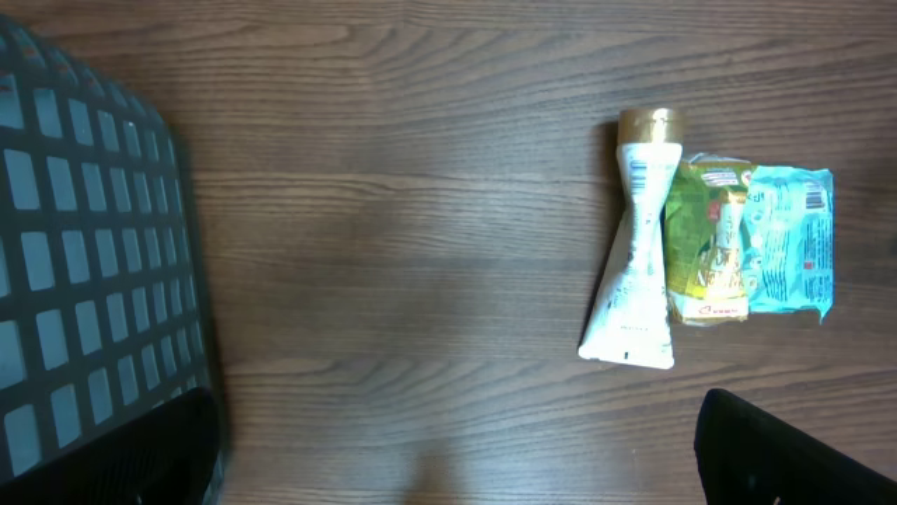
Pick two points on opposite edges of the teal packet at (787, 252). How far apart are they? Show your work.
Physical span ≈ 12.0 cm
Endpoints: (787, 167), (787, 312)
Apparent span = 312 - 167 = 145 px
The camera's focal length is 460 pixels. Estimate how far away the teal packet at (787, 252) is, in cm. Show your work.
Distance = focal length · physical span / apparent span = 460 · 12.0 / 145 = 38.1 cm
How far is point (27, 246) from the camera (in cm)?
19.9
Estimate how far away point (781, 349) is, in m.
0.41
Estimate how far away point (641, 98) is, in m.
0.39
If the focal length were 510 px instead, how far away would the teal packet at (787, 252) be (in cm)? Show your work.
Distance = focal length · physical span / apparent span = 510 · 12.0 / 145 = 42.2 cm
